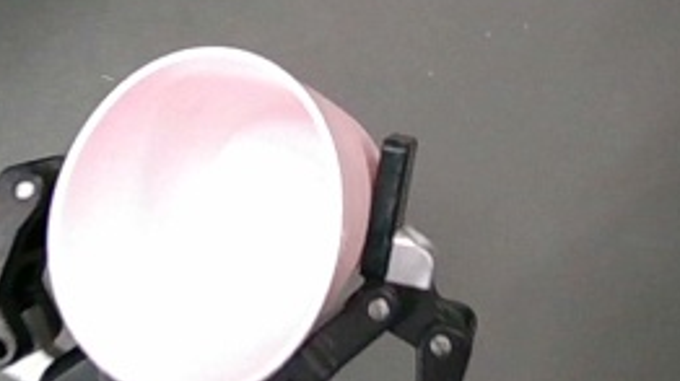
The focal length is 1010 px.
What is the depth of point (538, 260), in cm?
62.3
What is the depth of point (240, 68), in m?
0.247
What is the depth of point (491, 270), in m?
0.628
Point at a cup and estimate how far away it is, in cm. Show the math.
Pixel: (216, 182)
Edges: (76, 141), (331, 315)
Size in the image = √((331 - 76)² + (315 - 141)²) = 309 px
Real size ≈ 7.7 cm
Depth = focal length × real size / size in the image = 1010 × 7.7 / 309 = 25.2 cm
